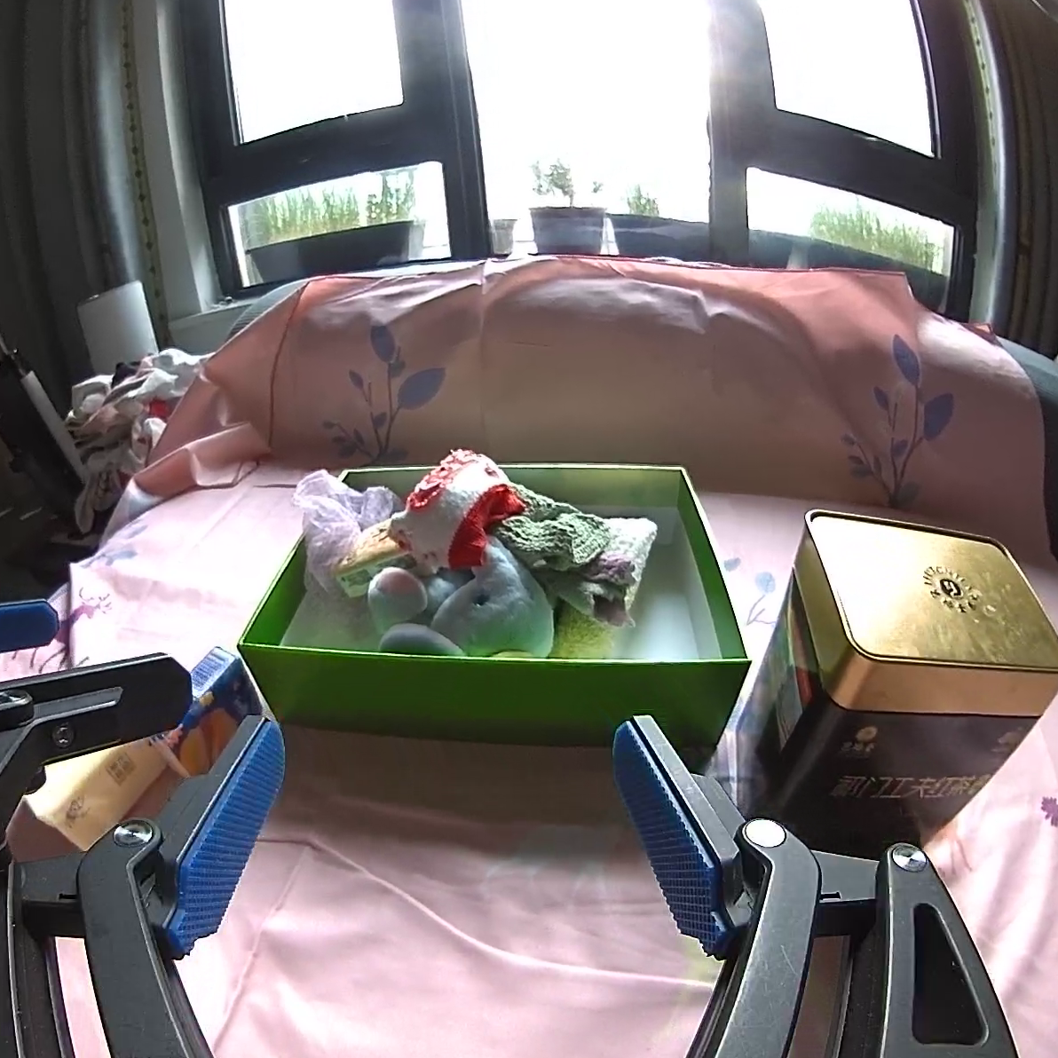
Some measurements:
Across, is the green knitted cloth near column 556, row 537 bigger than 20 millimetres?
Yes
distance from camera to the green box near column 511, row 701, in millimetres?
Somewhere near 273 millimetres.
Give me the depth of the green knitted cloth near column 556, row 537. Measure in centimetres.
Approximately 28.3 centimetres.
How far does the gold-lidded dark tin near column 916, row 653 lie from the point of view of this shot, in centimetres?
About 13.3 centimetres from the camera.
